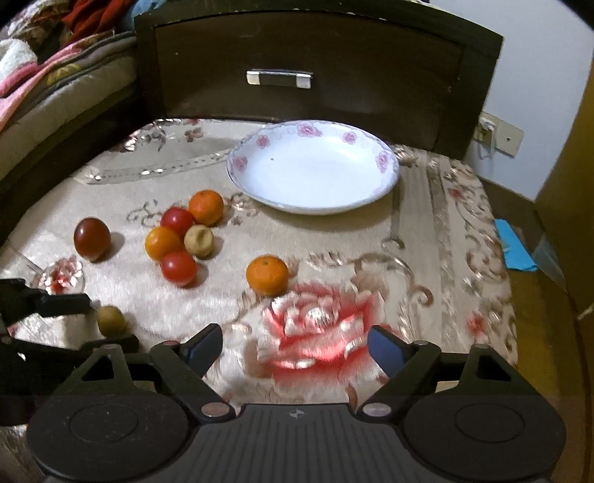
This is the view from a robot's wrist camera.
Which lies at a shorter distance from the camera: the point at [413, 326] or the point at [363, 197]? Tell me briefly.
The point at [413, 326], I think.
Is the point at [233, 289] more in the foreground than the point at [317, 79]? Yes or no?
Yes
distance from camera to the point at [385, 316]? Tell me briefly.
Around 19.6 centimetres.
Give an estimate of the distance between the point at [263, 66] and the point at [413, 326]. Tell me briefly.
Just about 36.8 centimetres.
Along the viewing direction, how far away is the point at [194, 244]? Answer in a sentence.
It's 21.9 centimetres away.
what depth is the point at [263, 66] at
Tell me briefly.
Maybe 31.1 centimetres.
